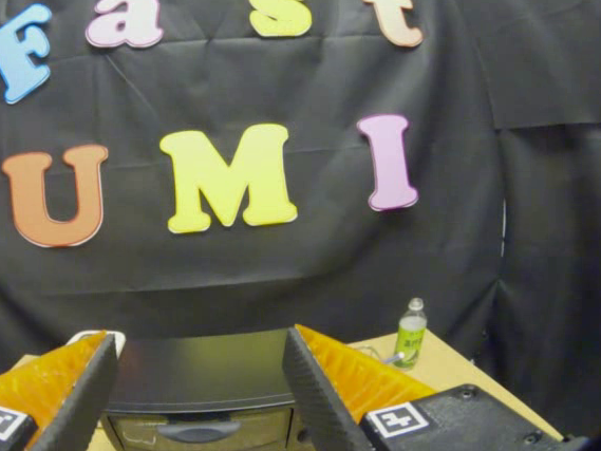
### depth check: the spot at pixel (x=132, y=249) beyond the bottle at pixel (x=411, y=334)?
Yes.

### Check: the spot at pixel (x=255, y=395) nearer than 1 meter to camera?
Yes.

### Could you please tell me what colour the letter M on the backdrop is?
The letter M is yellow.

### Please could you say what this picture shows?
The picture shows a gripper in front of a dark appliance and a bottle on a table, with colourful letters on a black cloth behind them.

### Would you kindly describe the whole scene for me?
A gripper with orange fingers reaches towards a dark, flat-topped appliance with a handle on its front, resting on a light wooden surface. A clear bottle with a green label stands to the right. Behind them hangs a black cloth decorated with large colourful letters.

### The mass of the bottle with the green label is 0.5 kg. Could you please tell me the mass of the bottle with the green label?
It is 0.5 kg.

